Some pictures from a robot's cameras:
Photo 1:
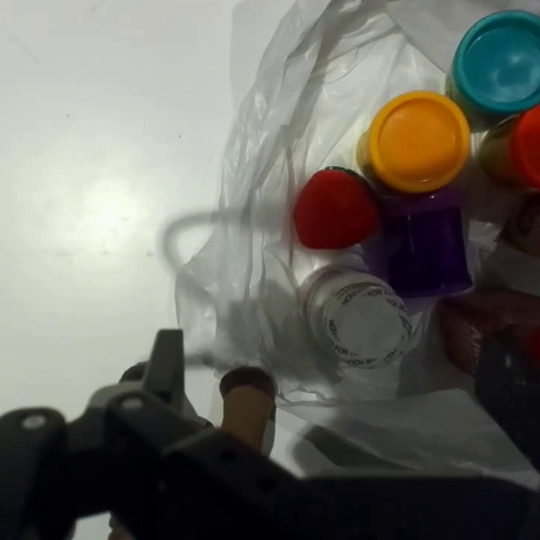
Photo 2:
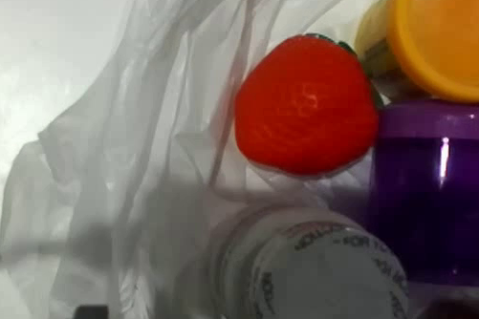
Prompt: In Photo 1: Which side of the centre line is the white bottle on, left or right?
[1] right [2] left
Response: 1

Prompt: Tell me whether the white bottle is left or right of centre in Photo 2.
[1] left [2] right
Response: 2

